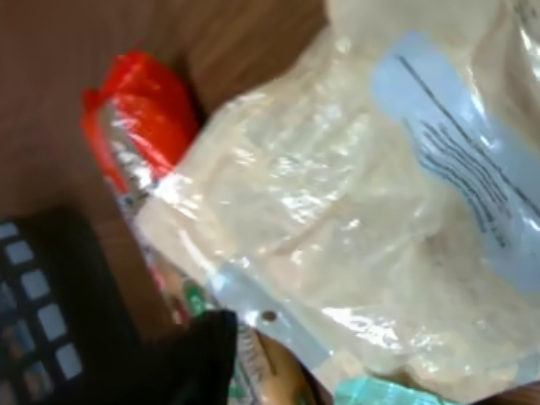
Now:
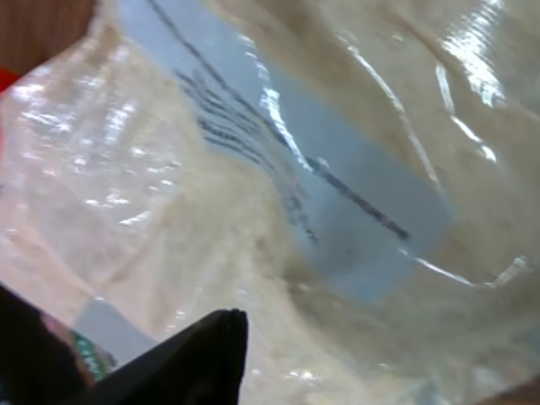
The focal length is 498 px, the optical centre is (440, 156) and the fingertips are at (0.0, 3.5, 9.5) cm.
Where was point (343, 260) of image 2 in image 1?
[522, 260]
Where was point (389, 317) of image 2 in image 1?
[538, 302]
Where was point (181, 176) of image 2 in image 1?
[365, 183]
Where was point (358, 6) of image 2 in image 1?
out of view
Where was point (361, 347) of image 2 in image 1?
[503, 322]
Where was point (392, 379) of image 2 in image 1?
[512, 348]
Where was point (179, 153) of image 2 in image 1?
[375, 168]
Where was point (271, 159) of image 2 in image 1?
[476, 187]
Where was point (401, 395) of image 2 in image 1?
[506, 361]
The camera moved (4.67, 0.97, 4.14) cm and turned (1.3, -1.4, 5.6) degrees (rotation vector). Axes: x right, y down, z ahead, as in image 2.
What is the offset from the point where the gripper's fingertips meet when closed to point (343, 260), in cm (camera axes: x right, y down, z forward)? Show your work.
In image 1: (522, 260)
Lens distortion: small
Corrected for the turn = (522, 260) rotated by (-1.3, 1.4, -5.6) degrees = (545, 263)
Disparity in x = 545 − 343 = 202 px
Pixels from centre = 545 − 440 = 105 px
Depth = (focal length × move right − pixels from centre × move ahead) / disparity = (498 × 4.67 − 105 × 4.14) / 202 = (2325.66 − 434.7) / 202 = 1890.96 / 202 = 9.4 cm
Right of the camera = (x − centre x) × depth / focal length = (343 − 440) × 9.4 / 498 = -1.8 cm
Down from the camera = (y − centre y) × depth / focal length = (260 − 156) × 9.4 / 498 = 2.0 cm
Offset = (right, down, depth) − fingertips = (-1.8, 2.0, 9.4) − (0.0, 3.5, 9.5) = (-1.8, -1.5, -0.1) cm
Between the fingers? maybe
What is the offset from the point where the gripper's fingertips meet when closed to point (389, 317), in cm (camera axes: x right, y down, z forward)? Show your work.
In image 1: (538, 302)
Lens distortion: small
Corrected for the turn = (538, 302) rotated by (-1.3, 1.4, -5.6) degrees = (566, 304)
Disparity in x = 566 − 389 = 177 px
Pixels from centre = 566 − 440 = 126 px
Depth = (focal length × move right − pixels from centre × move ahead) / disparity = (498 × 4.67 − 126 × 4.14) / 177 = (2325.66 − 521.64) / 177 = 1804.02 / 177 = 10.2 cm
Right of the camera = (x − centre x) × depth / focal length = (389 − 440) × 10.2 / 498 = -1.0 cm
Down from the camera = (y − centre y) × depth / focal length = (317 − 156) × 10.2 / 498 = 3.3 cm
Offset = (right, down, depth) − fingertips = (-1.0, 3.3, 10.2) − (0.0, 3.5, 9.5) = (-1.0, -0.2, 0.7) cm
Between the fingers? maybe
